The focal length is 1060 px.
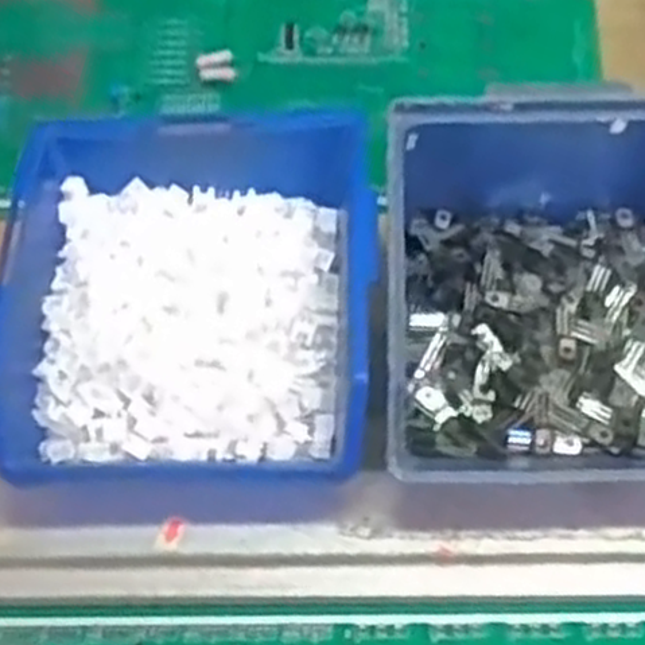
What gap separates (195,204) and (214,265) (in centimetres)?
3.3

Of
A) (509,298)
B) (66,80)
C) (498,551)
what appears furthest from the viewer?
(66,80)

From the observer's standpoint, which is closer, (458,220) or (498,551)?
(498,551)

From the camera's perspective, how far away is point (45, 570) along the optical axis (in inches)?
13.23

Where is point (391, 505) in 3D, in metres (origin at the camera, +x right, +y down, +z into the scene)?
(0.022, 0.058, 0.334)

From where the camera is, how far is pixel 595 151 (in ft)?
1.31

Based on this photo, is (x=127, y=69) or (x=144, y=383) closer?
(x=144, y=383)

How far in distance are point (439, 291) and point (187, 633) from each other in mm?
153

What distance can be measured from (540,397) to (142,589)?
0.15 m

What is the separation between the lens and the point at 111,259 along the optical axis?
1.219ft

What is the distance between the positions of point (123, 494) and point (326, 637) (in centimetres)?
8.0

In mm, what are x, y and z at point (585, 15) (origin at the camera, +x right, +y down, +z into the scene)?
(114, -132, 477)

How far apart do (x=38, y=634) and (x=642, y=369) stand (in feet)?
0.71

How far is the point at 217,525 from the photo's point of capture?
339mm

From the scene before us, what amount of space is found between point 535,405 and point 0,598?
7.35 inches

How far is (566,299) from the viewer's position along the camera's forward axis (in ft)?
1.25

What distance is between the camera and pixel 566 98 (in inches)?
14.75

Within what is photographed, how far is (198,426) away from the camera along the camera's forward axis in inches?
13.47

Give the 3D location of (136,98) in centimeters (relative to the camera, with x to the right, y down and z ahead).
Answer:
(-7.8, -9.3, 46.0)

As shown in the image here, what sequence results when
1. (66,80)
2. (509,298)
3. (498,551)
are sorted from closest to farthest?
(498,551)
(509,298)
(66,80)

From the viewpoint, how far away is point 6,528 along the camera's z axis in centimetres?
34.0

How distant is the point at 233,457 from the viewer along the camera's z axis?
34.0cm
